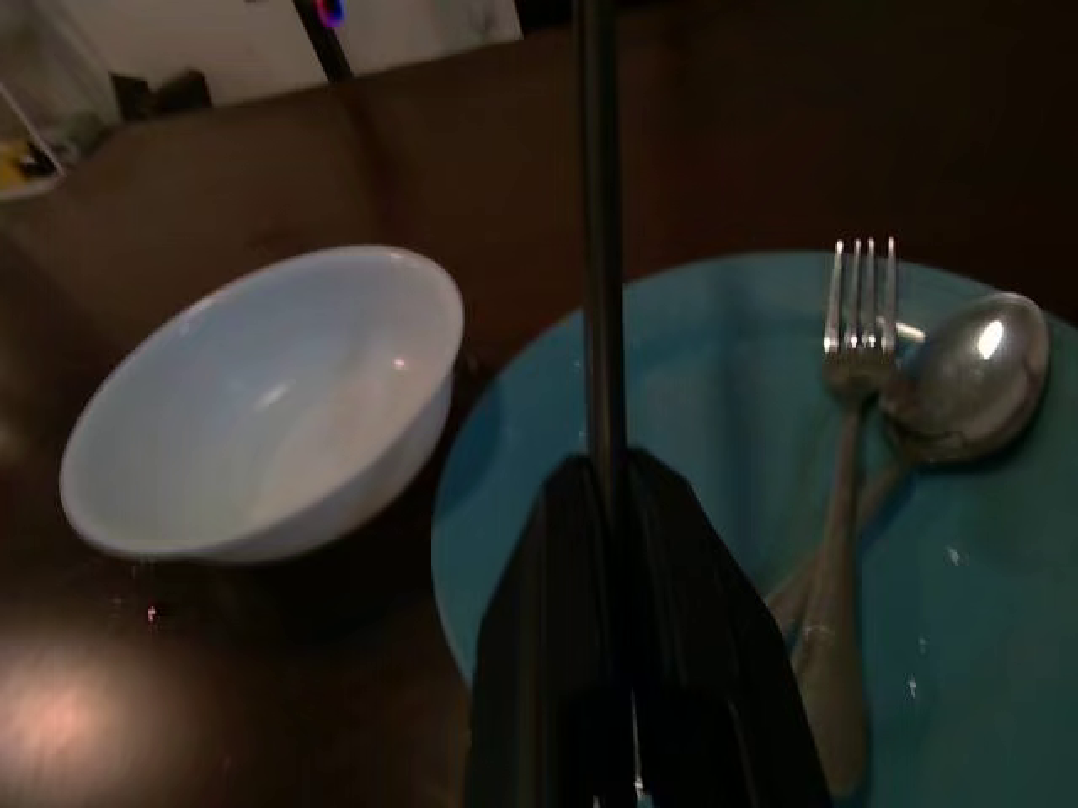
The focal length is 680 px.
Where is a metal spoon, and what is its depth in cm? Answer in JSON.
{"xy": [959, 379], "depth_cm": 18.9}
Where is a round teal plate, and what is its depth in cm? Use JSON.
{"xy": [708, 386], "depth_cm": 22.3}
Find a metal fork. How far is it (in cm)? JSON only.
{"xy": [849, 421], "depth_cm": 20.1}
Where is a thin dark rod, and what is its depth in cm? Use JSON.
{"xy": [598, 221], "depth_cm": 10.2}
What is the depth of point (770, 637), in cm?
7.1
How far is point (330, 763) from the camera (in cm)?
17.5
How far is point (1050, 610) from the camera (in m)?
0.151
